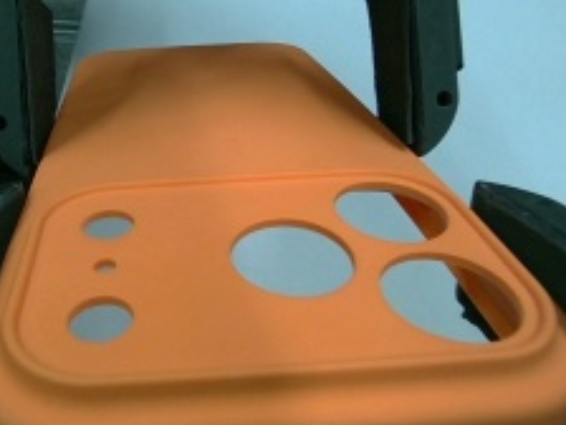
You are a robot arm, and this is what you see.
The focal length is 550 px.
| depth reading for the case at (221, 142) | 10.0 centimetres |
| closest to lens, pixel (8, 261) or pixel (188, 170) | Pixel (8, 261) |
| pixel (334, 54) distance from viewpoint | 33.9 centimetres |
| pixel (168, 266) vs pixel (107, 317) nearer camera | Pixel (168, 266) |
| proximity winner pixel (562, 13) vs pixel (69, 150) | Pixel (69, 150) |
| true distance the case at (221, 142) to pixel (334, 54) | 25.6 centimetres |
